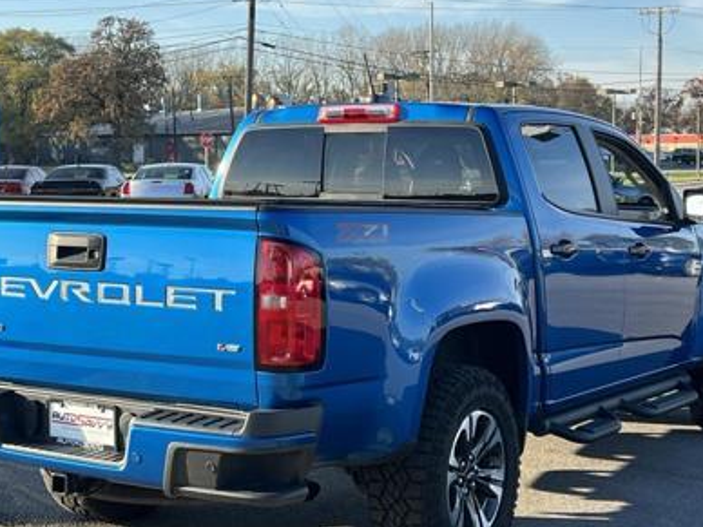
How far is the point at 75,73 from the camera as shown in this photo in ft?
240

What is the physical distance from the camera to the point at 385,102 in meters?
5.97

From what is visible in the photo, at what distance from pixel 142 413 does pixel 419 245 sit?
3.91ft

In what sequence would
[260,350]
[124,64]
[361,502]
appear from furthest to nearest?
[124,64], [361,502], [260,350]

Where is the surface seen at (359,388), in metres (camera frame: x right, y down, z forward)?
(0.03, 0.44, 4.03)

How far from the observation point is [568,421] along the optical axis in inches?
218

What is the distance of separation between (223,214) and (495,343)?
5.39ft

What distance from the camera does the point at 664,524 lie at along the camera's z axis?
553cm

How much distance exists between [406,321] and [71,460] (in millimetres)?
1309

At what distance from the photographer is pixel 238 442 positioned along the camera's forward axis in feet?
12.4

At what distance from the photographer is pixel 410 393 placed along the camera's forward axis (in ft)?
13.9

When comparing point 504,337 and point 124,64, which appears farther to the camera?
point 124,64

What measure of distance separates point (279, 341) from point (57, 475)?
167cm

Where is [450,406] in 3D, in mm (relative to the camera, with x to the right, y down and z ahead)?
(378, 547, 4424)

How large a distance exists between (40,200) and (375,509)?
175 centimetres

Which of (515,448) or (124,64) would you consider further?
(124,64)

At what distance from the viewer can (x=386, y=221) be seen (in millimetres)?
4180

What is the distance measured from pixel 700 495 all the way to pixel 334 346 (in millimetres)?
2980

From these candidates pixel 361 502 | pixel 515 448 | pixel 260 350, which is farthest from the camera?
pixel 361 502

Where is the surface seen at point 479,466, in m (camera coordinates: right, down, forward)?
(0.52, 0.83, 4.72)

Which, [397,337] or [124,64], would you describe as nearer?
[397,337]

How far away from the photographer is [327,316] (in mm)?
3867

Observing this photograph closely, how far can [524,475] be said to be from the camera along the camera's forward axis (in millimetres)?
6398
